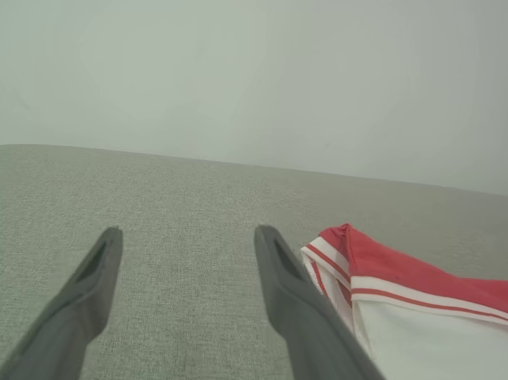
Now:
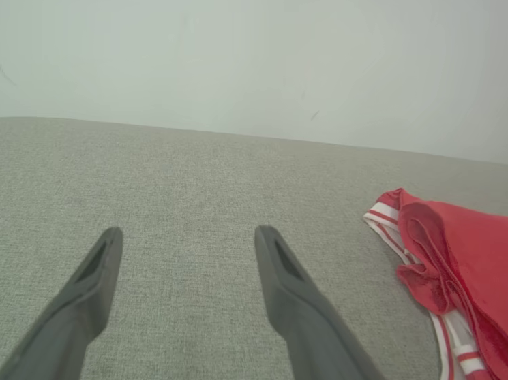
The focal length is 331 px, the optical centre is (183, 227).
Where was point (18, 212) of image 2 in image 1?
[22, 239]
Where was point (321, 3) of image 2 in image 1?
[332, 21]
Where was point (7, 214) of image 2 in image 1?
[11, 242]
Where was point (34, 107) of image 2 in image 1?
[41, 122]
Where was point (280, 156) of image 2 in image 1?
[290, 180]
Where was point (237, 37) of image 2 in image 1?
[247, 55]
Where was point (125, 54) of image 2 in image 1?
[133, 70]
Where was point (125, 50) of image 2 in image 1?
[133, 66]
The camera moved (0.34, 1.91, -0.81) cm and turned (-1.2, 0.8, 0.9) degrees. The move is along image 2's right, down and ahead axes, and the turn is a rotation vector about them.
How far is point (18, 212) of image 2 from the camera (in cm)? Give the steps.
Same point in image 1: (22, 239)
Lens distortion: small
Without the rotation = (22, 239) rotated by (1.2, -0.8, -0.9) degrees = (17, 235)
Parallax in y = 235 − 212 = 23 px
Pixels from centre = 235 − 227 = 8 px
Depth = (focal length × move down − pixels from centre × move ahead) ÷ parallax = (331 × 1.91 − 8 × (-0.81)) ÷ 23 = (632.21 − (-6.48)) ÷ 23 = 638.69 ÷ 23 = 27.8 cm
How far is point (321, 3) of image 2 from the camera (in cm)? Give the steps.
Same point in image 1: (332, 21)
Lens distortion: too large to triangulate
Depth by eye ≈ 53.0 cm
